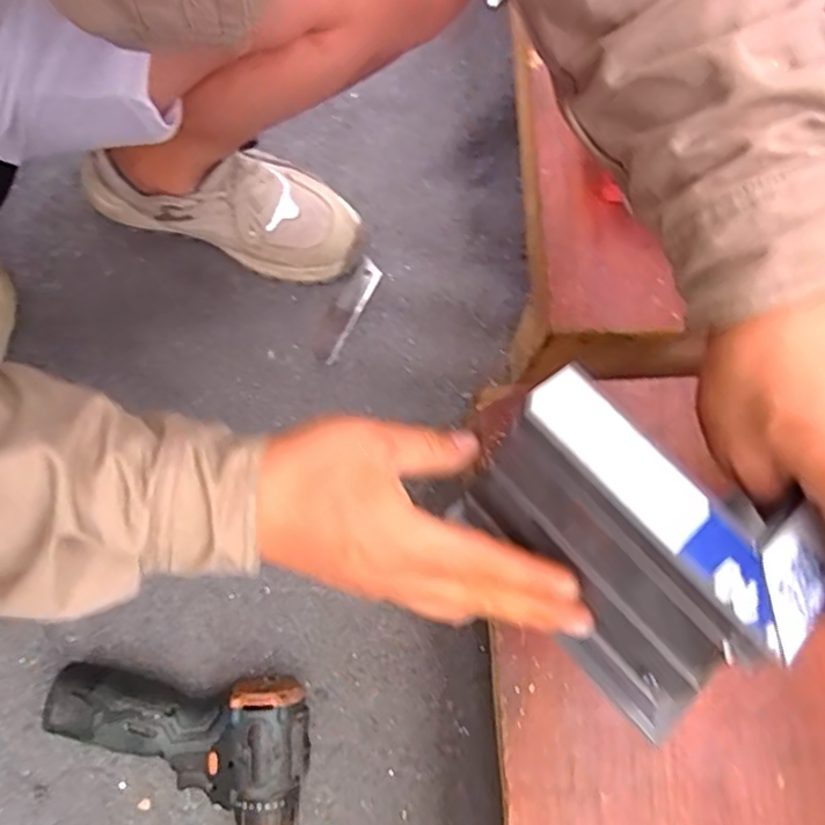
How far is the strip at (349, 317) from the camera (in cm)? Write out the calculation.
Endpoints: (373, 261), (317, 359)
Physical size ≈ 10.6 cm
Apparent size = √((373 − 317)² + (359 − 261)²) = 113 px
Focal length ≈ 680 px
Distance from the camera = focal length × physical size / apparent size = 680 × 10.6 / 113 = 63.8 cm
